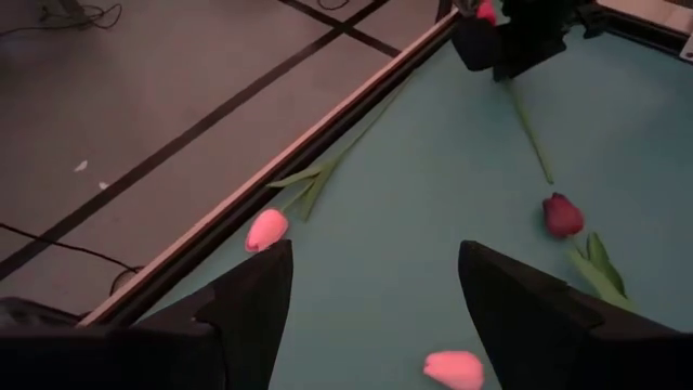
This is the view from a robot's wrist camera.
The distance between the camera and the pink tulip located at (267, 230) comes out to 14.1 inches.
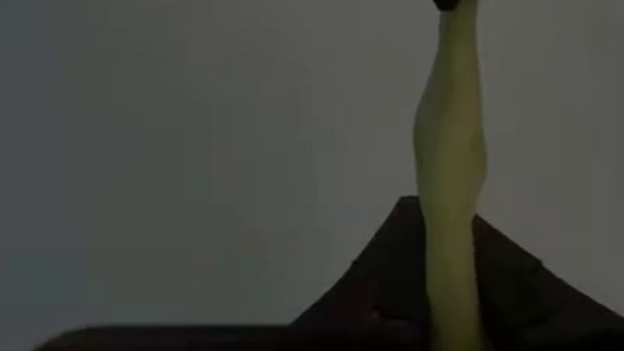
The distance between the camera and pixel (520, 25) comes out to 8.8 inches.
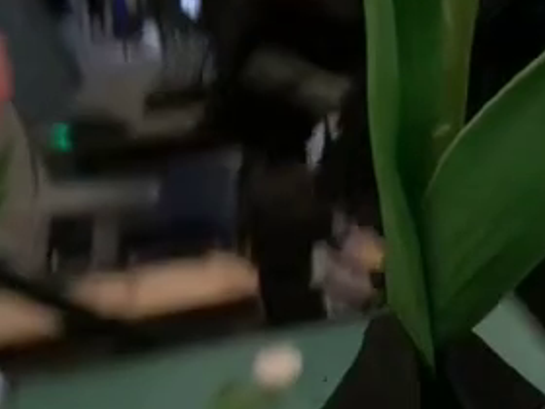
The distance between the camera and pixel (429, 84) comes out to 4.0 inches.
